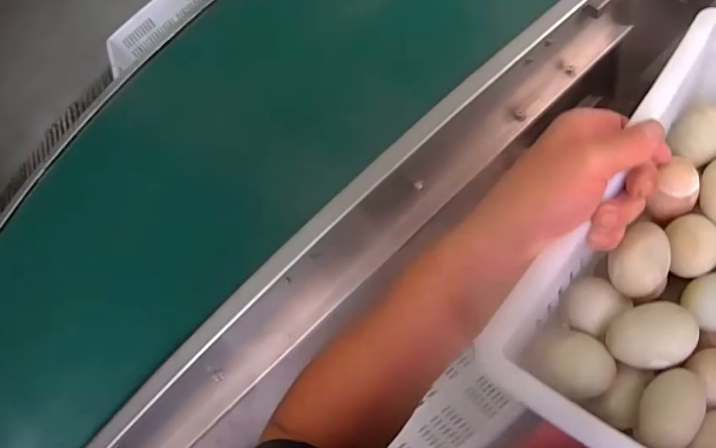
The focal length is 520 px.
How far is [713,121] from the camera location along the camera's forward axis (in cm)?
32.2

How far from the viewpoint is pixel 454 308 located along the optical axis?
1.032 feet

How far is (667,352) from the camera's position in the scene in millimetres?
271

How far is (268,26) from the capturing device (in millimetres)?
1181

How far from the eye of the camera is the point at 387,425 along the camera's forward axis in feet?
1.229

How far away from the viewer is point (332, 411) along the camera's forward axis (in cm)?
35.0

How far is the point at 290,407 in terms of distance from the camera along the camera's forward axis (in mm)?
378

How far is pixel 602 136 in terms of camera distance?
0.277 m
